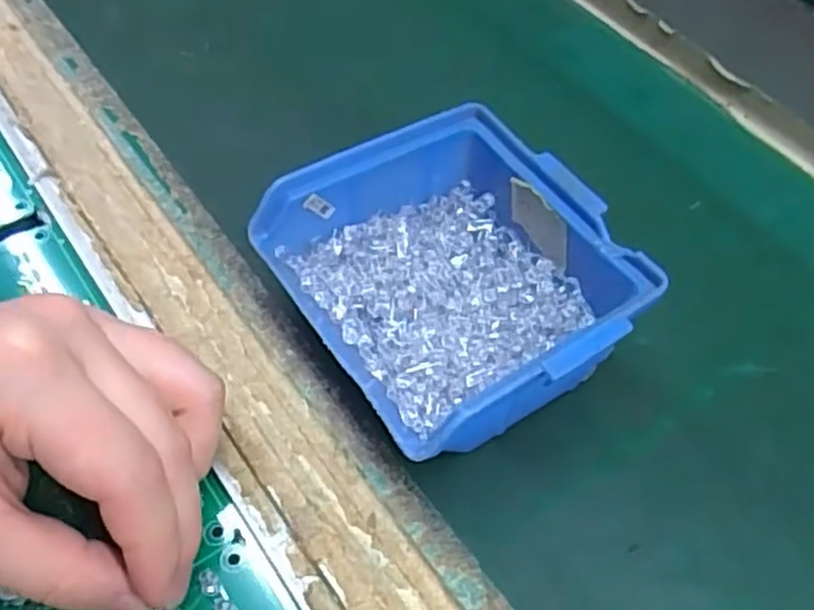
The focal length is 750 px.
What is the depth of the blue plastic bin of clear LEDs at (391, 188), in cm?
25.0
